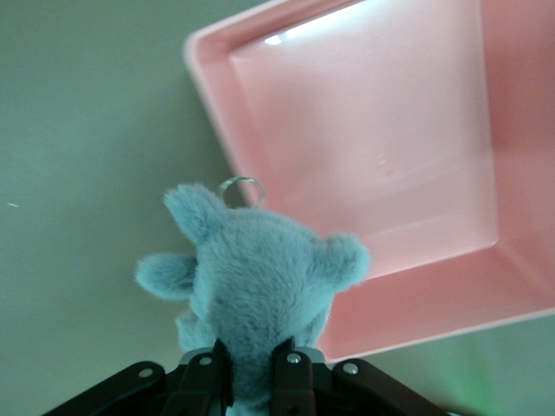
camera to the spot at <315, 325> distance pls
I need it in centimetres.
14.0

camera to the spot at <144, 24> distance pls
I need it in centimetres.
29.7

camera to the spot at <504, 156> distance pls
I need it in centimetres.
33.0

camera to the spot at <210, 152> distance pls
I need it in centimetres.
34.9

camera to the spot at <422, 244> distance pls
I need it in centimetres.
39.7

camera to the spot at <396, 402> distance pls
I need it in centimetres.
9.2

